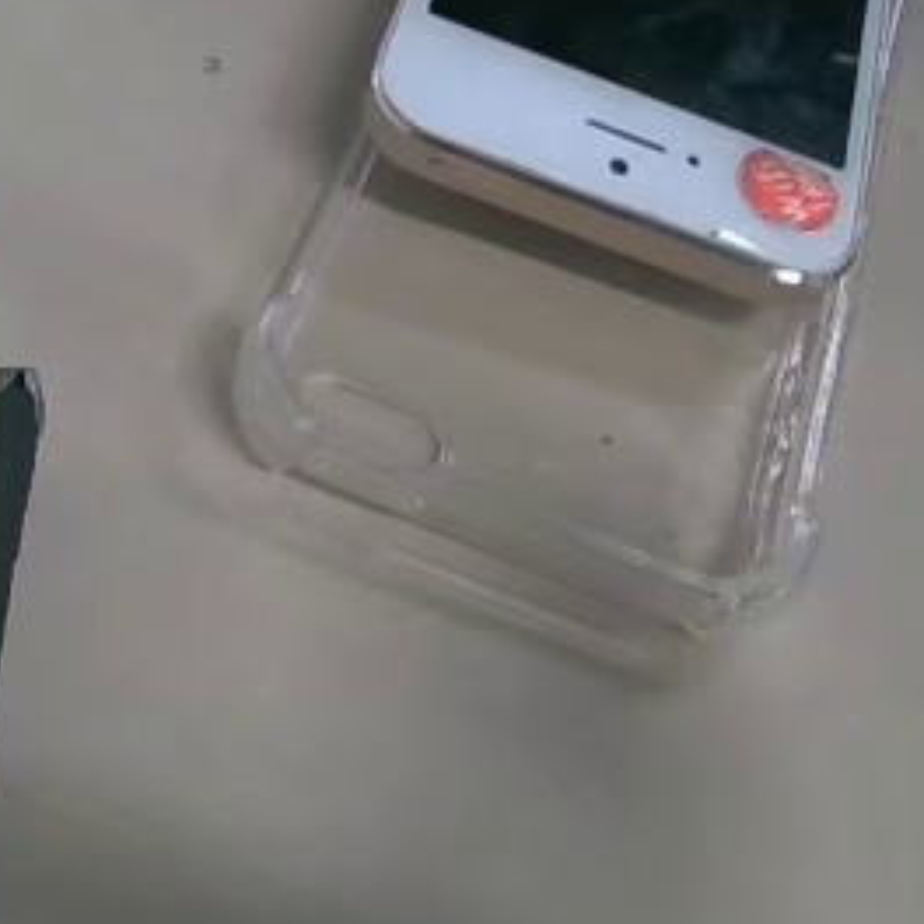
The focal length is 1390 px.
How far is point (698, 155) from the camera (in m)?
0.152
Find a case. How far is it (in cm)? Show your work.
Pixel: (537, 428)
Edge pixels: (246, 332), (815, 496)
Apparent size = √((815 − 246)² + (496 − 332)²) = 592 px
Physical size ≈ 6.1 cm
Depth = focal length × physical size ÷ apparent size = 1390 × 6.1 ÷ 592 = 14.3 cm
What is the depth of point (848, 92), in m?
0.159
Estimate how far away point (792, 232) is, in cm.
14.9
